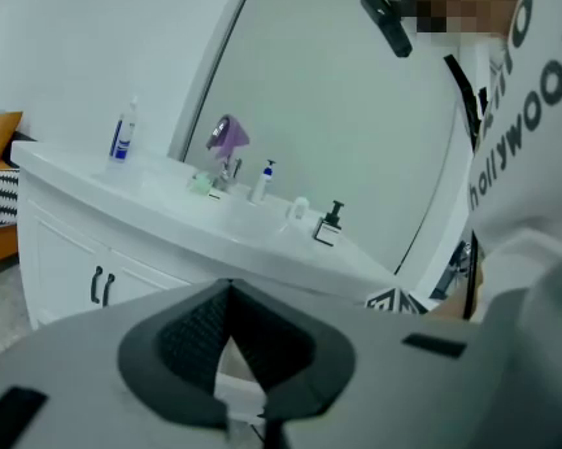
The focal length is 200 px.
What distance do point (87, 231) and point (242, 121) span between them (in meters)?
0.821

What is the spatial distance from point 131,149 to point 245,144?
1.703ft

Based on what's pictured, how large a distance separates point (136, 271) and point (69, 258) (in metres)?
0.204

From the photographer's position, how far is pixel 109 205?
10.37 inches

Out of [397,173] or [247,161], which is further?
[397,173]

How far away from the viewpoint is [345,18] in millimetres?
766

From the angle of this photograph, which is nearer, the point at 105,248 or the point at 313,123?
the point at 105,248

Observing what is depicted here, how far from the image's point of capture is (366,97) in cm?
94.1

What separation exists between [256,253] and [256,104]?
2.708 feet

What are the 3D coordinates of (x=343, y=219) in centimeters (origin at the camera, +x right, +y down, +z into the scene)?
(35.7, -2.0, 114.7)

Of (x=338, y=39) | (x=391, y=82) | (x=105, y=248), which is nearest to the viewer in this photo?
(x=105, y=248)

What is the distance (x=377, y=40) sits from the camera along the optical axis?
0.839 meters

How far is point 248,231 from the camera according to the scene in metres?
0.716

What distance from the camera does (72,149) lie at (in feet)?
1.191

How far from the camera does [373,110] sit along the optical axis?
0.971 m

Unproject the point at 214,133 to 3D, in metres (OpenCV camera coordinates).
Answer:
(-0.199, -0.284, 0.538)

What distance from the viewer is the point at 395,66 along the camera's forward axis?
2.980ft

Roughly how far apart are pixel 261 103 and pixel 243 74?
0.181 metres

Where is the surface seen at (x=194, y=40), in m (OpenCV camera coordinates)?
(-0.331, -0.775, 0.543)

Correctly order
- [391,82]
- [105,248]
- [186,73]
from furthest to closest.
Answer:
1. [391,82]
2. [186,73]
3. [105,248]

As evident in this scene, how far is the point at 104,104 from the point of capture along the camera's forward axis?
21.25 inches

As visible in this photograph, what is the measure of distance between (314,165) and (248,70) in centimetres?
60.4
